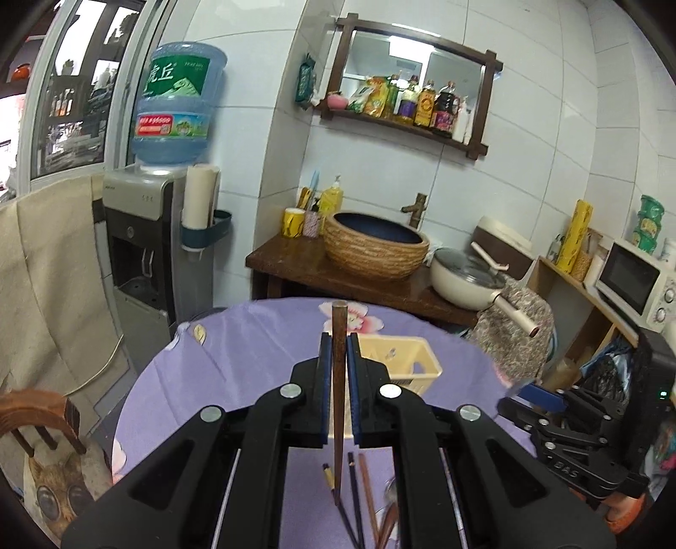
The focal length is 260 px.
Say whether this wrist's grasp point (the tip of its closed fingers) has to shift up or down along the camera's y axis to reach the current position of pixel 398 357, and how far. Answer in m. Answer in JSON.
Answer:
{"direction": "down", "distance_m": 0.084}

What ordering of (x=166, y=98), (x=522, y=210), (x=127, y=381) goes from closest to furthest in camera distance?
(x=166, y=98)
(x=127, y=381)
(x=522, y=210)

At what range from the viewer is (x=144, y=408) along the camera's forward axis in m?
0.265

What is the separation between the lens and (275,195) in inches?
35.95

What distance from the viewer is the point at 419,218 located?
104.5 cm

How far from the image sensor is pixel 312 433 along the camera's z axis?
0.203 ft

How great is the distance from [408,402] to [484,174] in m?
1.224

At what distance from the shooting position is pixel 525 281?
1.138m

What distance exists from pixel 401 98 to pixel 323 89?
34.9cm

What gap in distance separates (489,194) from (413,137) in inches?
17.28

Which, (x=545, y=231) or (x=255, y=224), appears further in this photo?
(x=545, y=231)

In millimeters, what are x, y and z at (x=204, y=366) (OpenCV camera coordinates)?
(-226, 158, 379)

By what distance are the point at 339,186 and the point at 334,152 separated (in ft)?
0.517

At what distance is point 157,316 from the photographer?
0.681 m

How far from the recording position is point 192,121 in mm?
554

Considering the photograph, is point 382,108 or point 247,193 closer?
point 247,193

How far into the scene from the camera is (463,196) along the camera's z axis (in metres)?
1.045

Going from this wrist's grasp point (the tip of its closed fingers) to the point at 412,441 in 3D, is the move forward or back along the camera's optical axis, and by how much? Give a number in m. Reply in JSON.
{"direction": "back", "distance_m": 0.077}

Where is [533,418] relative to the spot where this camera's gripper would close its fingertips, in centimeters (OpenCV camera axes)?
(15.1, 7.7, 0.3)

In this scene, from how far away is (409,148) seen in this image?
3.296 feet

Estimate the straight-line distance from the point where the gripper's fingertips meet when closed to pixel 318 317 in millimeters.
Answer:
459

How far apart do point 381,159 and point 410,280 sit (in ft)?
1.788

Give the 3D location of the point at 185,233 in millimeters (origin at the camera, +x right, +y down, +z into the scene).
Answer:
(-422, -111, 624)

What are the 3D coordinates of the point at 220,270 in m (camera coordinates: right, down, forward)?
(-0.449, -0.010, 0.922)

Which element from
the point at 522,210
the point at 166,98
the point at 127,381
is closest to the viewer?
the point at 166,98

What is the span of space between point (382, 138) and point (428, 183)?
28.1 centimetres
